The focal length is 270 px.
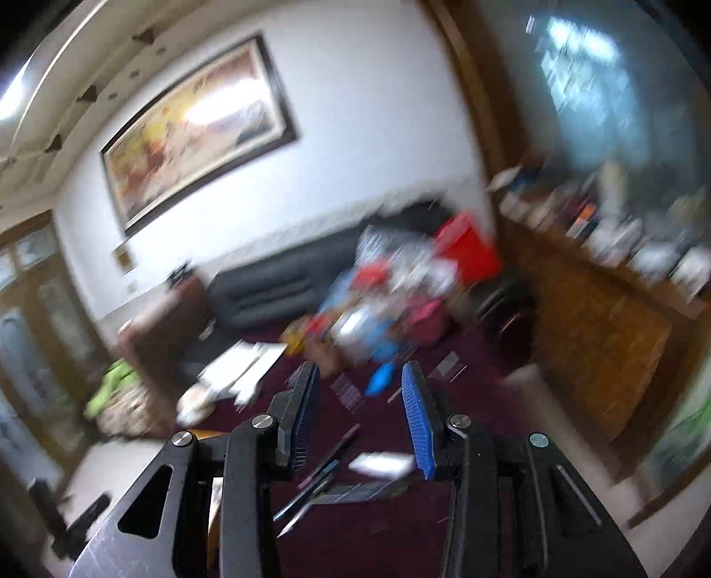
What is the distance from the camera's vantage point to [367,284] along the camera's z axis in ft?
2.01

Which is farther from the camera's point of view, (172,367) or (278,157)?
(278,157)

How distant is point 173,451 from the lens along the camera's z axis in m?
0.06

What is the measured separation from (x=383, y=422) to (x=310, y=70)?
6.552 ft

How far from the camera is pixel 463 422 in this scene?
0.08 meters

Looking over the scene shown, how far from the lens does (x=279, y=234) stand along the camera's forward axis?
1877 mm

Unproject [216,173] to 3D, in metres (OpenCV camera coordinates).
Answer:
(-1.030, -0.936, 1.653)

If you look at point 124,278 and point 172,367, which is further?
point 124,278

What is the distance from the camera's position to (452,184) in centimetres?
168.0

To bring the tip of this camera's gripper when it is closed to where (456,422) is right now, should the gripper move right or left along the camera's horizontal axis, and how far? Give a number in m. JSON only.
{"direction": "right", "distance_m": 0.030}

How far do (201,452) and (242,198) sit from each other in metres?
2.02

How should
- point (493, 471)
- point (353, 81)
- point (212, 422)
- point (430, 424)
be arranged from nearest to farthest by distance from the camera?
point (493, 471)
point (430, 424)
point (212, 422)
point (353, 81)

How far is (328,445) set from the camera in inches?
18.78

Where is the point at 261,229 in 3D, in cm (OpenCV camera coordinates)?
(-70.1, -52.0, 185.9)

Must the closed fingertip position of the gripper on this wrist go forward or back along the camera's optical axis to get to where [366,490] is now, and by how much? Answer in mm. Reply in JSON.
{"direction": "forward", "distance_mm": 240}

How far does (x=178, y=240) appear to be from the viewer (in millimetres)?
1886

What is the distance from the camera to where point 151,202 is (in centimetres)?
172.1

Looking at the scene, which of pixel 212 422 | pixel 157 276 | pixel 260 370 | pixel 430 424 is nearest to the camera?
pixel 430 424

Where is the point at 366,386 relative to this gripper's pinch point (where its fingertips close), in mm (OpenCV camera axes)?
(19, 155, 467)

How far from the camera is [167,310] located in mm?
1497

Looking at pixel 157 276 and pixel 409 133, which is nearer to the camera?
pixel 409 133

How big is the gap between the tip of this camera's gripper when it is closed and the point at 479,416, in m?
0.40

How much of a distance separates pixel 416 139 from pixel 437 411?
186.5 centimetres

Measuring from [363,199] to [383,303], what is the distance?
1347 millimetres

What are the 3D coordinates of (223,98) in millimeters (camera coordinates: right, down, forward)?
(-970, -1469, 1392)

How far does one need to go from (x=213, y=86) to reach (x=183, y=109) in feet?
1.01

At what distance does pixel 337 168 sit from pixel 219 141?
2.988ft
